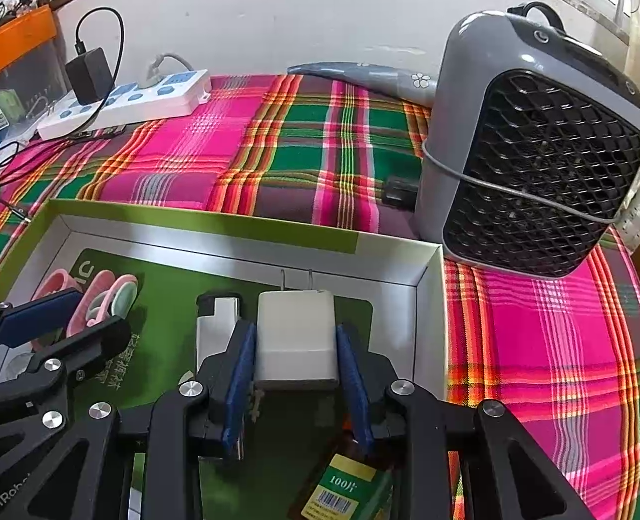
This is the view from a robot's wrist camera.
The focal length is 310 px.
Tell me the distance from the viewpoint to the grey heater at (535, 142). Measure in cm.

9 centimeters

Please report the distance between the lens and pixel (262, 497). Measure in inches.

4 inches

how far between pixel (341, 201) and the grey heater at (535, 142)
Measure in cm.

12 centimeters

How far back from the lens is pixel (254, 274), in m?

0.15 meters

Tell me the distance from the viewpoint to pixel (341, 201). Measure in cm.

18 centimeters

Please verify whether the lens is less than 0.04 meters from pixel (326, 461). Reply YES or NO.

NO

